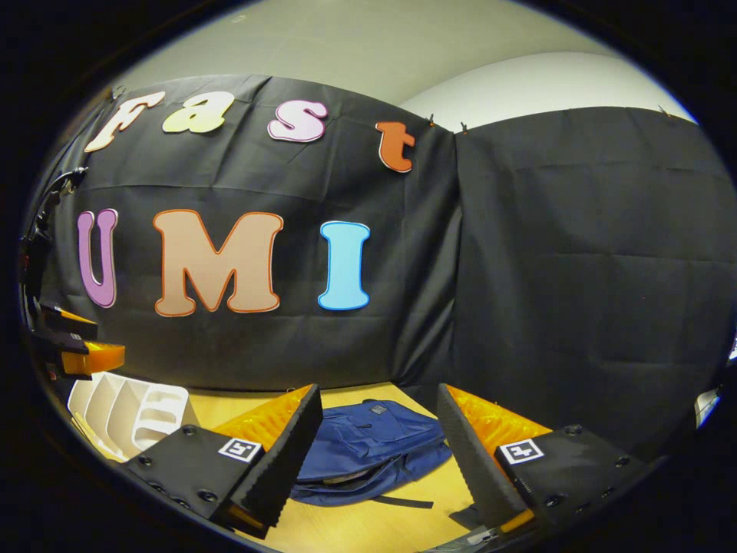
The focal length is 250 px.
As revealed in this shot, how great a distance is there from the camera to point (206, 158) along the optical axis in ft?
1.688

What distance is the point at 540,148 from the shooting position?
0.680 meters

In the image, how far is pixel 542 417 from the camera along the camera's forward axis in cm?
59.4

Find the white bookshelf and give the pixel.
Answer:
[130, 407]

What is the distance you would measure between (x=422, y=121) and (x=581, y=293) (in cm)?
104.7

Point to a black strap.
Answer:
(402, 503)

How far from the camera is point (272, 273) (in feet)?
2.116

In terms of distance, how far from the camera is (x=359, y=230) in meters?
0.772

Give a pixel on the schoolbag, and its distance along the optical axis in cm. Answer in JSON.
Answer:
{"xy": [371, 449], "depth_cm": 36.7}

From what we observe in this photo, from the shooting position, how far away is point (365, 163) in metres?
0.774

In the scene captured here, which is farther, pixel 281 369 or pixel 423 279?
pixel 423 279

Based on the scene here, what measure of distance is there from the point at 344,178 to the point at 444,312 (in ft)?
2.196

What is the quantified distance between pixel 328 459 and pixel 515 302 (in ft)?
2.640

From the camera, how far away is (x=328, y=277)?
2.381ft

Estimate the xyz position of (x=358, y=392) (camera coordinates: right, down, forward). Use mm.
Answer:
(-42, 458, 769)

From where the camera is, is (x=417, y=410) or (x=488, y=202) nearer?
(x=417, y=410)

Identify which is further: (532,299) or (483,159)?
(483,159)

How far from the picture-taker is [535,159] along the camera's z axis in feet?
2.304

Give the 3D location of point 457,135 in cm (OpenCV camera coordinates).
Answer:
(43.6, -82.7, 100.7)

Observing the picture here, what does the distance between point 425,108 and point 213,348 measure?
186.0 cm
